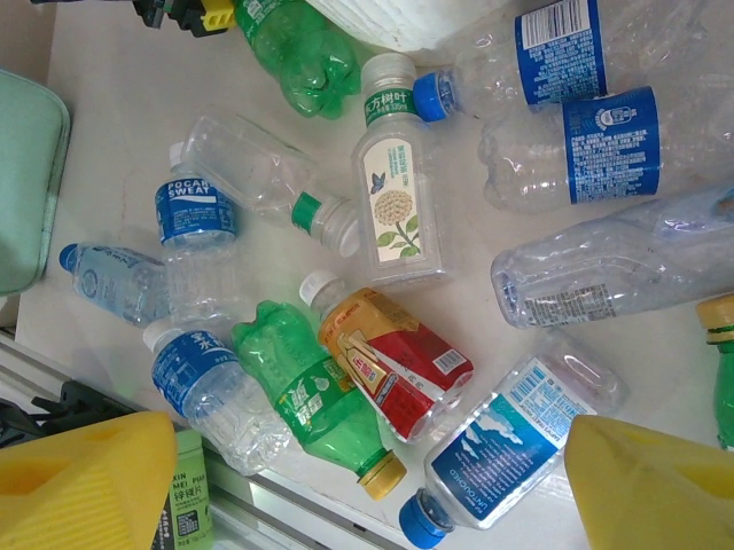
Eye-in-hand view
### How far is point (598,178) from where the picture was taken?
229 mm

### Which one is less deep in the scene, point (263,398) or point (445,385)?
point (445,385)

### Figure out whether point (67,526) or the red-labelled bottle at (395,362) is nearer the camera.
point (67,526)

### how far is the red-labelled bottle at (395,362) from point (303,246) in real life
148 mm

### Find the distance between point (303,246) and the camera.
377 mm

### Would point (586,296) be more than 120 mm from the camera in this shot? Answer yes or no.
yes

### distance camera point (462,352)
310 mm

